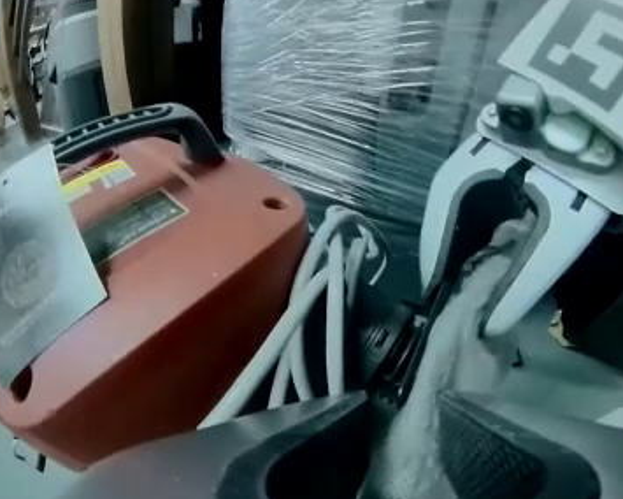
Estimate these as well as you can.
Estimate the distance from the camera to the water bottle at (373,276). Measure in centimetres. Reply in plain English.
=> This photo doesn't show any water bottle.
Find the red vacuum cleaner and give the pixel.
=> (165,280)
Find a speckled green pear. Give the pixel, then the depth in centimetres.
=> This photo doesn't show any speckled green pear.
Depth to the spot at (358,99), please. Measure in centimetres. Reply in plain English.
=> Maybe 33.7 cm.
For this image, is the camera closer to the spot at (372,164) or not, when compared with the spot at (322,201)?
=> Yes.
